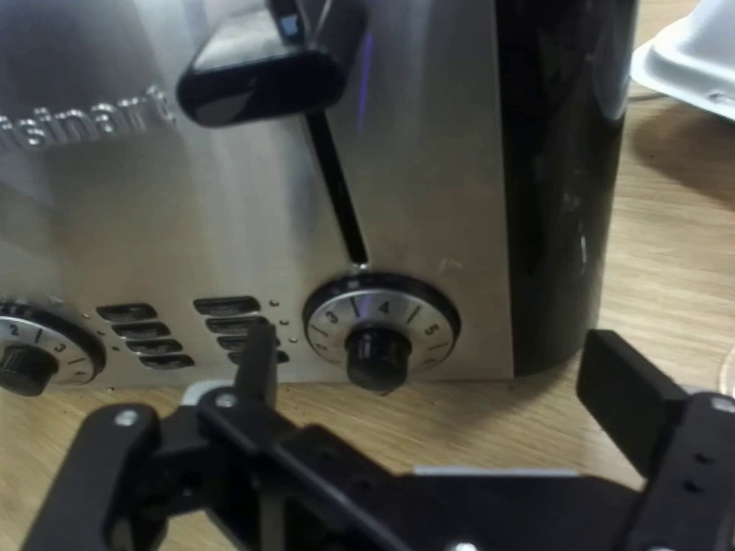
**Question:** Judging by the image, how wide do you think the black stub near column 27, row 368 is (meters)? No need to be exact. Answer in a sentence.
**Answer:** The black stub near column 27, row 368 measures 0.02 m across.

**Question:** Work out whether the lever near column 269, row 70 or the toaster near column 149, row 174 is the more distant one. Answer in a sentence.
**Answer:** Of the pair the lever near column 269, row 70 and the toaster near column 149, row 174, the one farther out is the toaster.

